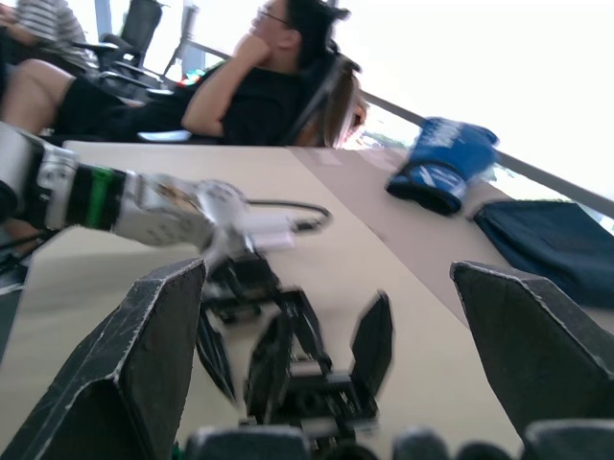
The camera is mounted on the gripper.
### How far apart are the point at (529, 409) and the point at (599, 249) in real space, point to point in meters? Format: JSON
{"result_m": 0.583}

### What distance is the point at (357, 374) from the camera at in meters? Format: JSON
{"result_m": 0.206}

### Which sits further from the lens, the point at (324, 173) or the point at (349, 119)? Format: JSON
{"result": "point at (349, 119)"}

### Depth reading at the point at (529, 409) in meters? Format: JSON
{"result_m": 0.074}

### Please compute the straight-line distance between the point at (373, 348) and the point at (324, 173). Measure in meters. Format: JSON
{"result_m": 0.532}

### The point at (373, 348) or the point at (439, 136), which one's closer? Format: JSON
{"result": "point at (373, 348)"}

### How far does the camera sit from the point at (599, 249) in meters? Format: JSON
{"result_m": 0.530}

